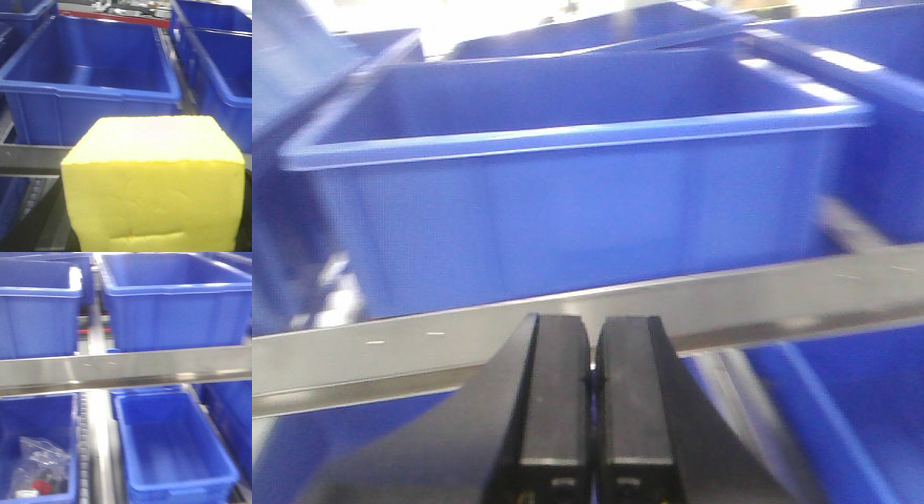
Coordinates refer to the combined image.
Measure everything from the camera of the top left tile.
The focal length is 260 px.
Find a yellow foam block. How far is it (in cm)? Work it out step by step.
Pixel: (154, 173)
Opposite edges: (63, 183), (244, 183)
Size in pixels = 244 - 63 = 181 px
Actual size ≈ 5.8 cm
Distance from the camera = focal length · actual size / size in pixels = 260 · 5.8 / 181 = 8.3 cm
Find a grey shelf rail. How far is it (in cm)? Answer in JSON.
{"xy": [18, 157], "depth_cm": 58.1}
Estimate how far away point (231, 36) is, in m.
0.934
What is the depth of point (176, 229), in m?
0.088
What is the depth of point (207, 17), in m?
1.309
